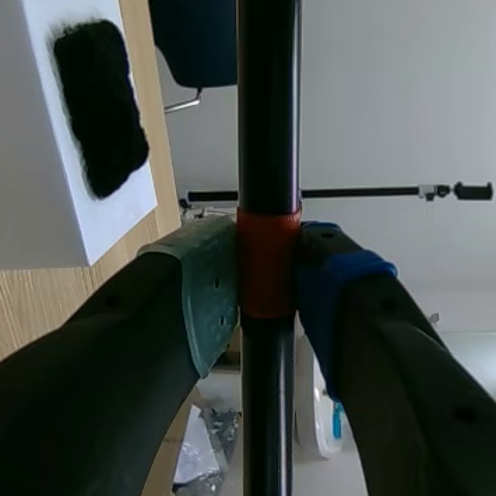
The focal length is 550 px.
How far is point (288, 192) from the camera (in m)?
0.116
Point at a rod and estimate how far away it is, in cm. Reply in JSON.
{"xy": [270, 62], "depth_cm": 10.6}
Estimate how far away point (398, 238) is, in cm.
232.3
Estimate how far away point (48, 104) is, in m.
0.281
